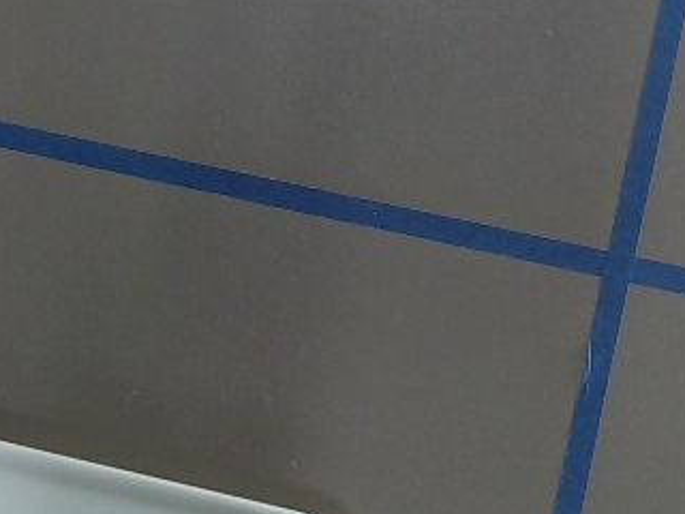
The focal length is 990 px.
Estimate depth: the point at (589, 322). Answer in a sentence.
The camera is separated from the point at (589, 322) by 37.6 centimeters.
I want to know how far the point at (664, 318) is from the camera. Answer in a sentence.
The picture puts the point at (664, 318) at a depth of 37.6 centimeters.
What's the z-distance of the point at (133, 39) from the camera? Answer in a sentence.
In this image, the depth of the point at (133, 39) is roughly 38.2 centimeters.
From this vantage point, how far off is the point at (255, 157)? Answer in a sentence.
The distance from the camera to the point at (255, 157) is 37.9 centimeters.
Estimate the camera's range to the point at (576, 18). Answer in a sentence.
The distance from the camera to the point at (576, 18) is 38.6 centimeters.
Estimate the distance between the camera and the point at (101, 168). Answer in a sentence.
The point at (101, 168) has a depth from the camera of 37.7 centimeters.
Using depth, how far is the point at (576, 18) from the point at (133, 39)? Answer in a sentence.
The distance separating the point at (576, 18) and the point at (133, 39) is roughly 17.0 centimeters.
